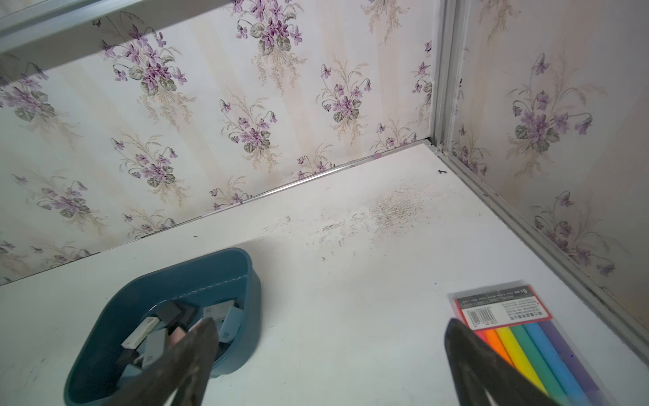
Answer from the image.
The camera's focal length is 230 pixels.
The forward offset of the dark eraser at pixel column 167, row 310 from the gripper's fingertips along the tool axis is 19.6 centimeters.
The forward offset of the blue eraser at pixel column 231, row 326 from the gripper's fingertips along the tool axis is 16.1 centimeters.
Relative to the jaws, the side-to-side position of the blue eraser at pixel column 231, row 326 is 14.4 centimeters to the left.
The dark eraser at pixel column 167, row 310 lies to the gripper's left.
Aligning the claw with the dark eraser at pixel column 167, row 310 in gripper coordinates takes 26.5 centimeters to the left and 23.0 centimeters down.
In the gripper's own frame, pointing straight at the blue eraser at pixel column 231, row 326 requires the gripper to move down.
